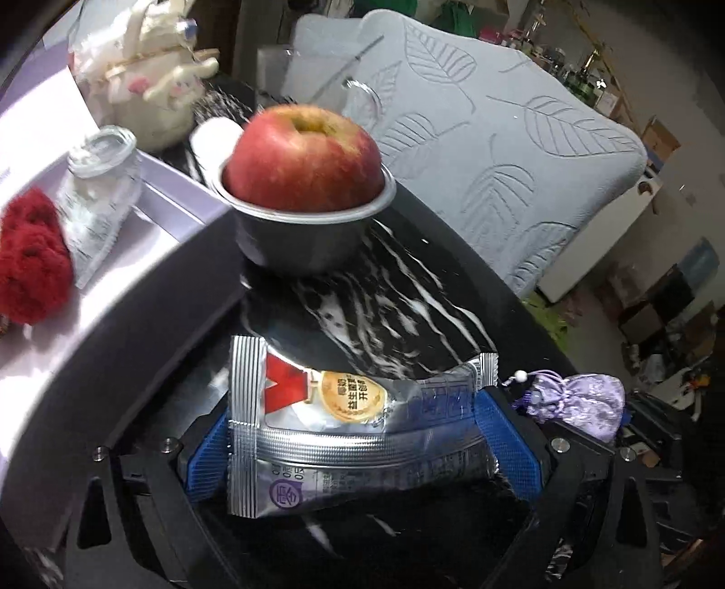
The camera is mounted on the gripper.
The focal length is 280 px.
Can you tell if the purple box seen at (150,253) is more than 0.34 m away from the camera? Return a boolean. False
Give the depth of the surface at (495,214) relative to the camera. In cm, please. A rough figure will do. Approx. 29 cm
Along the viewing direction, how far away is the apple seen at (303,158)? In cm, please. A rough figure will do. Approx. 10 cm
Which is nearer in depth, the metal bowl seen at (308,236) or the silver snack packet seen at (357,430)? The silver snack packet
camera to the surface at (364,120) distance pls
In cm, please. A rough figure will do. Approx. 35 cm
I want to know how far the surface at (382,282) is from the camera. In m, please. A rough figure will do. Approx. 0.17 m
